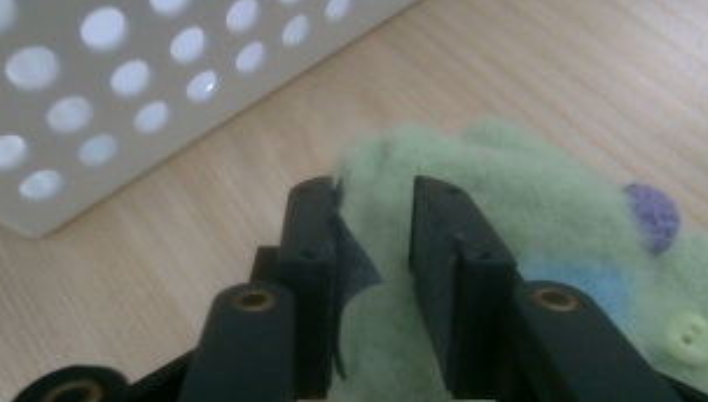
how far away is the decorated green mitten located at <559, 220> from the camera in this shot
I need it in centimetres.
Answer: The camera is 10.9 cm from the decorated green mitten located at <559, 220>.
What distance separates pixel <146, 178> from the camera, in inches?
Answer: It's roughly 5.6 in from the lens.
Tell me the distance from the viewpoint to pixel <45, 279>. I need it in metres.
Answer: It's 0.128 m away.
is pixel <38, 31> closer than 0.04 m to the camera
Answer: no
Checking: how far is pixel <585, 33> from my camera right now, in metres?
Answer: About 0.169 m from the camera.
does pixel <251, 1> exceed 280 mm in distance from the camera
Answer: no
